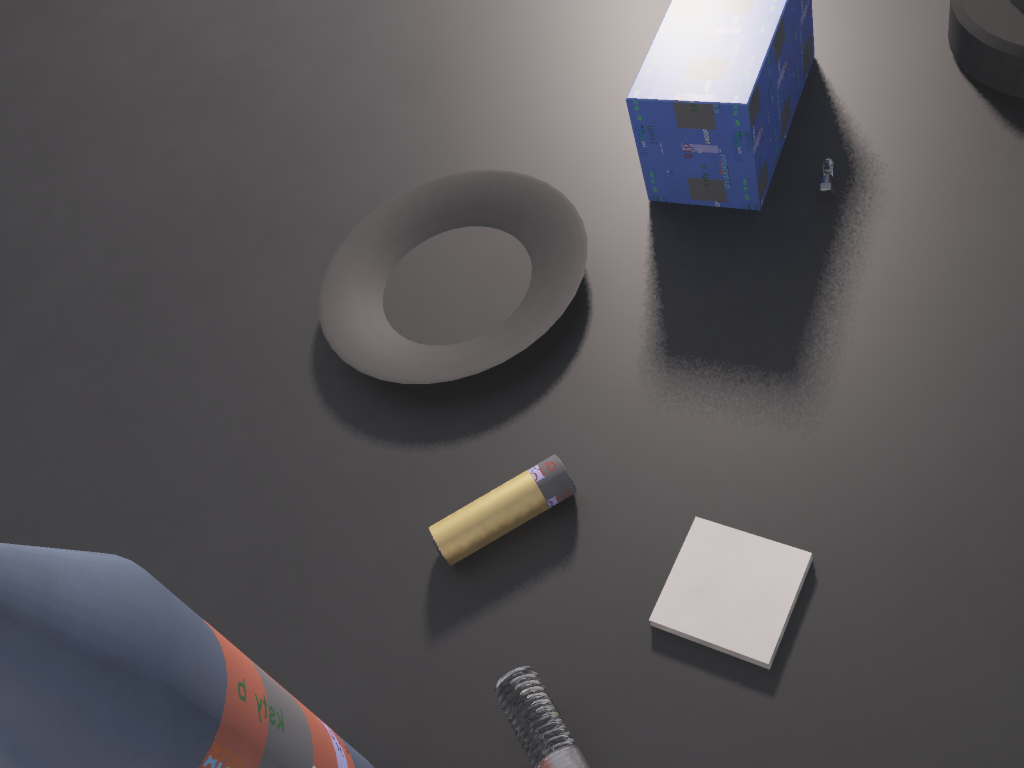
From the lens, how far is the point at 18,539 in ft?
1.97

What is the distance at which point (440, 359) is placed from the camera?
22.90 inches

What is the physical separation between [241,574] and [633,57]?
410 millimetres

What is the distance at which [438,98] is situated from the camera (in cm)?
73.6

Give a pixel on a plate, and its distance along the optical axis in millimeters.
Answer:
(453,276), 626 millimeters

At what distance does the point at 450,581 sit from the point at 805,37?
1.233 ft

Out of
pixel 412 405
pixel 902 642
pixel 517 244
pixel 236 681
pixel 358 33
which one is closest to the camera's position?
pixel 236 681

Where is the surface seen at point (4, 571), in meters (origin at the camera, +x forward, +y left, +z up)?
(0.279, 0.131, -0.048)

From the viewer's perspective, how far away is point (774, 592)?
0.46 meters

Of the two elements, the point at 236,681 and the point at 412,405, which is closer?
the point at 236,681

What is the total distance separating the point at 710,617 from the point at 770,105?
0.28 m

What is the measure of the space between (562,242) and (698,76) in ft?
0.38

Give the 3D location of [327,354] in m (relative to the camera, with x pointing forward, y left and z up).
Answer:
(0.622, 0.106, 0.017)

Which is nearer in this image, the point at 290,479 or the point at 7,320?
the point at 290,479

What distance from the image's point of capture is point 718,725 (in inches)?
17.34

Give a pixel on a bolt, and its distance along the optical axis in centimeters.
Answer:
(537, 720), 42.8 centimeters

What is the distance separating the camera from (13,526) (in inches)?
23.91

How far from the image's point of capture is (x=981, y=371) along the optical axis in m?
0.50

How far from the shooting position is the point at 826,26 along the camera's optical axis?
674 millimetres
